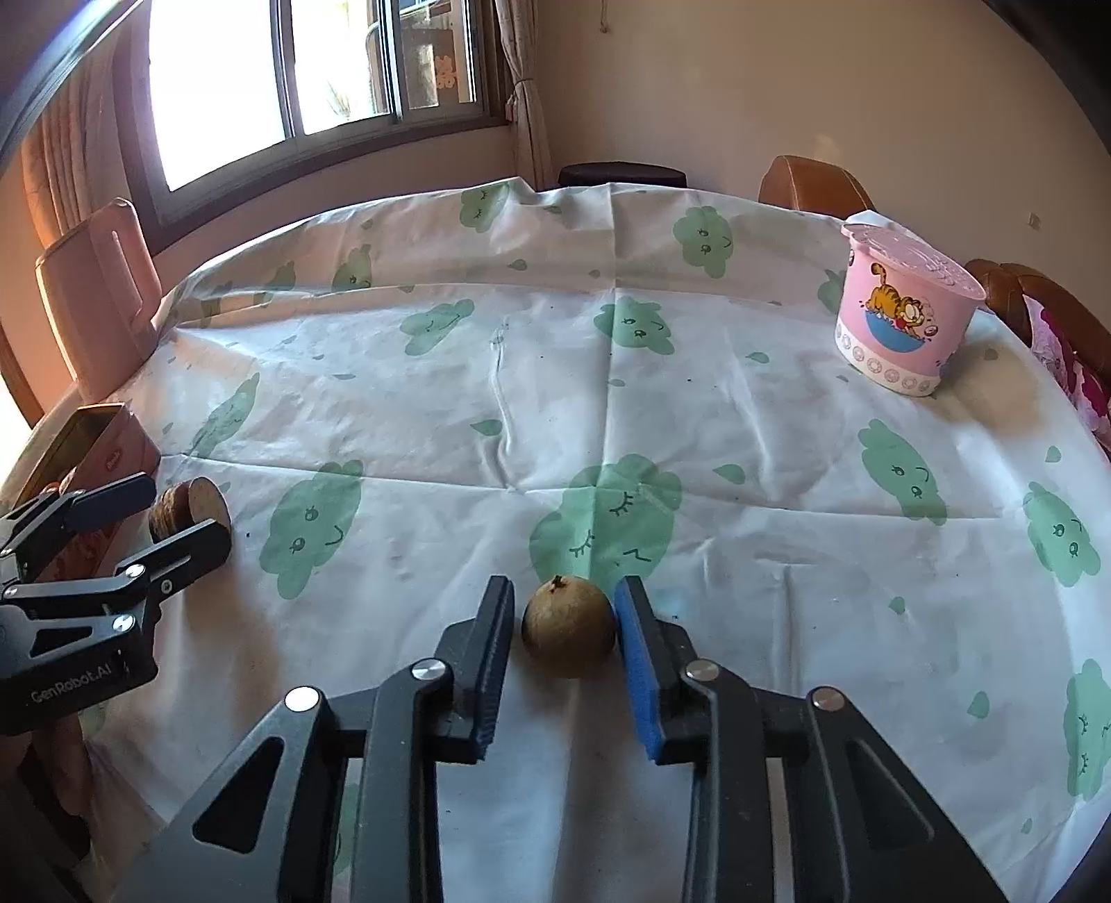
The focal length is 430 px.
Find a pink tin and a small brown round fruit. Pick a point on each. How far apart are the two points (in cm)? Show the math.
Pink tin: at (893, 327), depth ≈ 17.6 cm
Small brown round fruit: at (569, 628), depth ≈ 10.2 cm
Gap in the image plane ≈ 22.5 cm
Depth gap = 17.6 - 10.2 = 7.4 cm
Straight-line distance = √(gap in the image plane² + depth gap²) = √(22.5² + 7.4²) = 23.7 cm
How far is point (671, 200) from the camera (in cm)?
27.1
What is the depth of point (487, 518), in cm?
15.1
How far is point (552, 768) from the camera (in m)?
0.095
